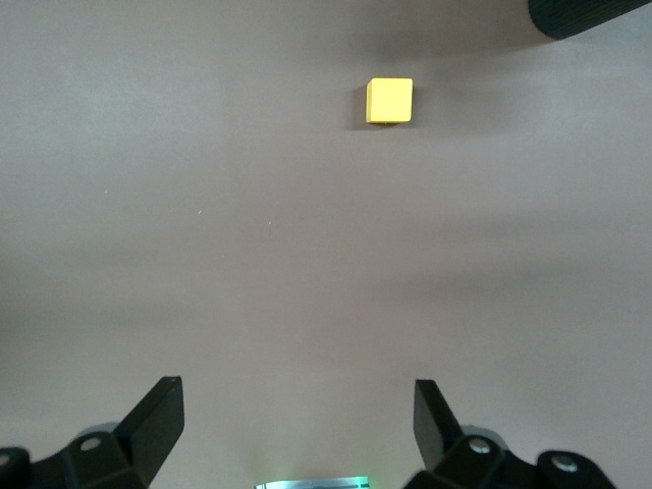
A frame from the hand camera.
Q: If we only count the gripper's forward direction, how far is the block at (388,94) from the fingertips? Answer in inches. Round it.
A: About 13 in.
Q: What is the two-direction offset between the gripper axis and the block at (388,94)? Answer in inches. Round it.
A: It's 3 in to the right and 8 in up.
